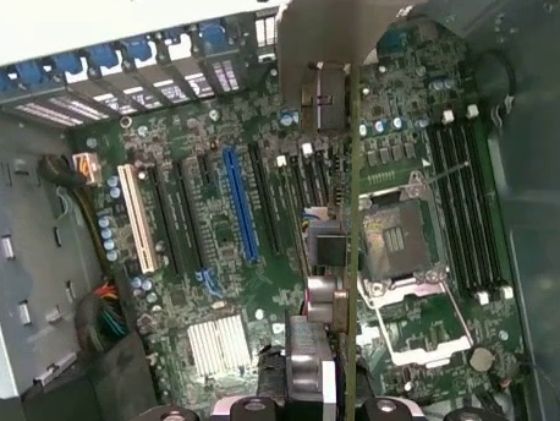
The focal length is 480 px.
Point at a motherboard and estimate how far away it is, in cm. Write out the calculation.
Position in the image: (210, 190)
Edges: (123, 297), (494, 192)
Apparent size = √((494 − 123)² + (297 − 192)²) = 386 px
Physical size ≈ 31.1 cm
Distance from the camera = focal length × physical size ÷ apparent size = 480 × 31.1 ÷ 386 = 38.7 cm
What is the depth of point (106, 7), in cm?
23.3
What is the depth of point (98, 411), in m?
0.28
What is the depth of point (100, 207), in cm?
38.7
